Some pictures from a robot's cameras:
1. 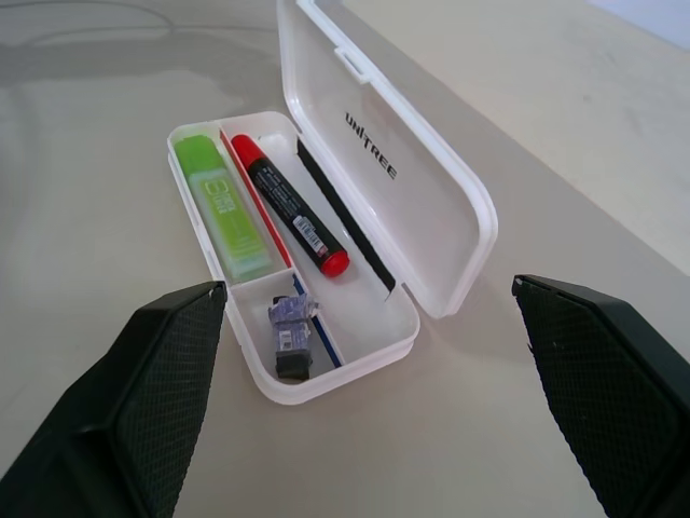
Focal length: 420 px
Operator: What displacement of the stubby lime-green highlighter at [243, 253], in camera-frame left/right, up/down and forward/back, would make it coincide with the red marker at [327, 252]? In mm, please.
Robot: right: 45 mm, up: 1 mm and forward: 6 mm
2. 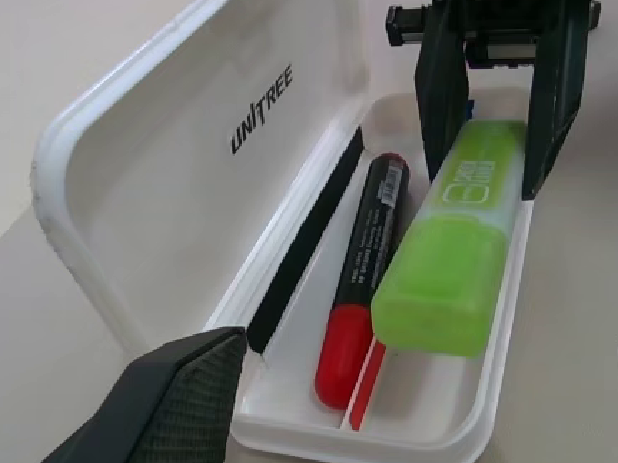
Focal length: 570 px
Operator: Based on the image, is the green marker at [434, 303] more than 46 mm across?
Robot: no
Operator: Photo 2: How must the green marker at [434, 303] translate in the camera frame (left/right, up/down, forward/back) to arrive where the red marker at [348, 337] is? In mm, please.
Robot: left: 24 mm, down: 11 mm and forward: 58 mm
